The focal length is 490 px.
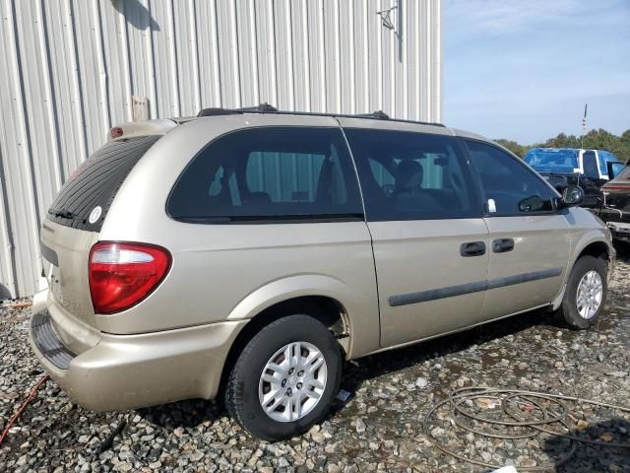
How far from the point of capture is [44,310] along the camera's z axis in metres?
2.99

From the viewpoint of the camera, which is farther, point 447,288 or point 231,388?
point 447,288

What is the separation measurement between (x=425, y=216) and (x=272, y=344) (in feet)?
4.40

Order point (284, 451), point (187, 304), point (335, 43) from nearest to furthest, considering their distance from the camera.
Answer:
point (187, 304), point (284, 451), point (335, 43)

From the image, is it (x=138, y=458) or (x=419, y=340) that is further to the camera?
(x=419, y=340)

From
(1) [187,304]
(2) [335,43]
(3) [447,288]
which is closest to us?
(1) [187,304]

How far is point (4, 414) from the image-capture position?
3100 mm

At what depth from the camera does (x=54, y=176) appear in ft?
18.3

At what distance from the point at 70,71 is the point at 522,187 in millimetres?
4915

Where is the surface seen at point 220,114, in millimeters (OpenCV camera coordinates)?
(-529, -684, 2771)

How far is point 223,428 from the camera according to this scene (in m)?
2.94

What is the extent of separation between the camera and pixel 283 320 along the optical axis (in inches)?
103

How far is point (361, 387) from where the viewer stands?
3.45m

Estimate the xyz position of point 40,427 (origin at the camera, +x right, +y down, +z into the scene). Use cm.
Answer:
(-164, 114, 295)

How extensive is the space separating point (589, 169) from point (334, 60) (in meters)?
10.4

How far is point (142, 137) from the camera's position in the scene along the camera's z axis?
270 centimetres

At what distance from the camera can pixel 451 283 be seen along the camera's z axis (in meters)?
3.31

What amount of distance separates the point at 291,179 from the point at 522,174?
223 centimetres

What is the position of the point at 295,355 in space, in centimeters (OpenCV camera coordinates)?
(-10, 65, 269)

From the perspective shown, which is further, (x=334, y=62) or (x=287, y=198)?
(x=334, y=62)

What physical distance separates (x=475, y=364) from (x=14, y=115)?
5235 millimetres

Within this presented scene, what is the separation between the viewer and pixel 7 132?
5266mm

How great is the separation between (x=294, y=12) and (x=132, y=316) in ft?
20.0
